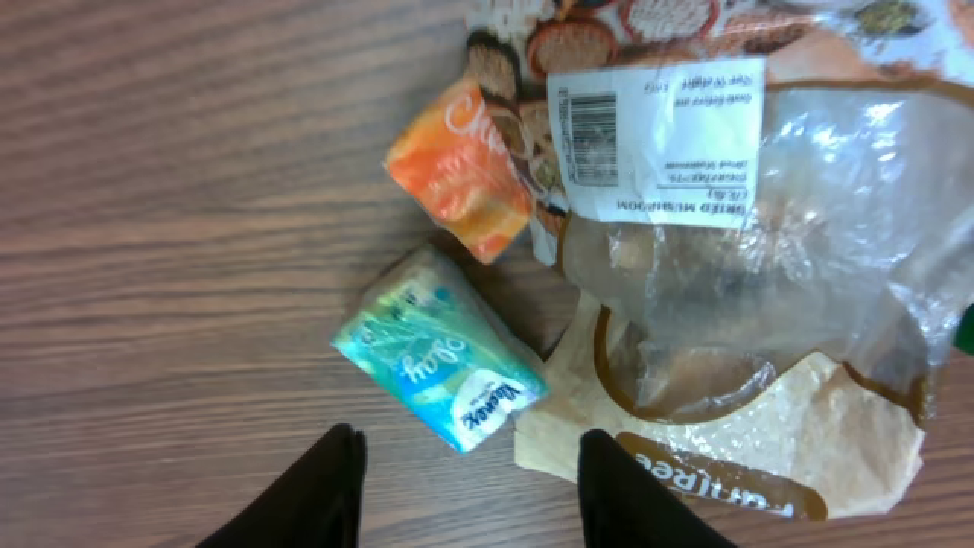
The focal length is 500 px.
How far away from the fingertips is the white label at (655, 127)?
8.5cm.
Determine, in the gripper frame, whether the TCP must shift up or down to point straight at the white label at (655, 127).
Up.
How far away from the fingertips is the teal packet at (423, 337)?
9.1cm.
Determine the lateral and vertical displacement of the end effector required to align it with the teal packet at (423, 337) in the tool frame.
Left by 2.2cm and down by 2.7cm.
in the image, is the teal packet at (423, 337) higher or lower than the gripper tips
Higher.
